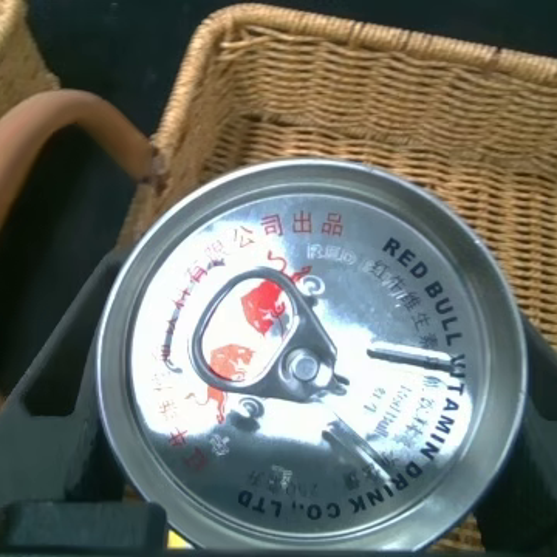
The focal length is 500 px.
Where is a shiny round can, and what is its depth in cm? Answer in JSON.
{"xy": [310, 341], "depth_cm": 7.9}
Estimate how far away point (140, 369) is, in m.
0.081
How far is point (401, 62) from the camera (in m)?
0.230
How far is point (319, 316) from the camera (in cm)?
8.0
